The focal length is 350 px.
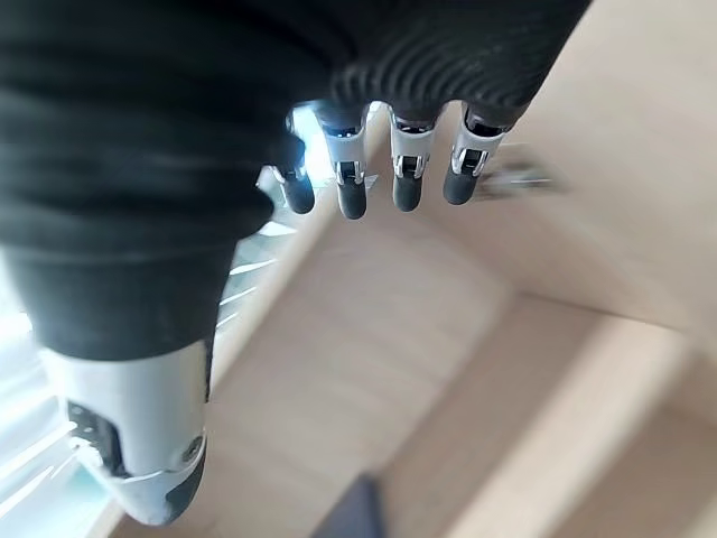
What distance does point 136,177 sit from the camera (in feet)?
0.178

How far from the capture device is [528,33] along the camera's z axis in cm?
6.1

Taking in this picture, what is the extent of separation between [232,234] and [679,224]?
319 millimetres

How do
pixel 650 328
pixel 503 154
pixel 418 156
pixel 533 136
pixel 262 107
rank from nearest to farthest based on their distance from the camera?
pixel 262 107 < pixel 418 156 < pixel 533 136 < pixel 503 154 < pixel 650 328

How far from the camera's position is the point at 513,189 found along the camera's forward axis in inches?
12.66

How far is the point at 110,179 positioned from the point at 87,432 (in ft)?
0.200

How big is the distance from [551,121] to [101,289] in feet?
0.909

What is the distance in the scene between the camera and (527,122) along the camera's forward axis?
0.821 feet

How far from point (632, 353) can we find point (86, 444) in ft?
1.587

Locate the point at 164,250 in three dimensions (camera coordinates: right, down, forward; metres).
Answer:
(-0.031, -0.006, 0.062)

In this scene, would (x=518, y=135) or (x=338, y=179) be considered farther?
(x=518, y=135)

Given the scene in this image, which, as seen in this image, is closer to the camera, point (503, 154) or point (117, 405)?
point (117, 405)

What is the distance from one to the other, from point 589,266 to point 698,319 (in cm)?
10.1

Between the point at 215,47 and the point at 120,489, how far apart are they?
0.102m

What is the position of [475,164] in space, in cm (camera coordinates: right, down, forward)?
(5.3, -4.7, 13.9)

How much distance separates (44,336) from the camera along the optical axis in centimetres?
6.8

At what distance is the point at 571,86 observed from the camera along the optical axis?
20.9 cm

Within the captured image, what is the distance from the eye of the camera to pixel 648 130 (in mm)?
206

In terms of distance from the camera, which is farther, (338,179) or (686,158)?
(686,158)

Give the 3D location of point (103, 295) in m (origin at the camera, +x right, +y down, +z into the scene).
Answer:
(-0.042, 0.002, 0.063)

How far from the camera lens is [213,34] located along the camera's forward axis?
0.050m

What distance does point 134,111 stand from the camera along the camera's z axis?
0.049 meters

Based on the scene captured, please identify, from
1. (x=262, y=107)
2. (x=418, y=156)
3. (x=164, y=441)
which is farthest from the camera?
(x=418, y=156)
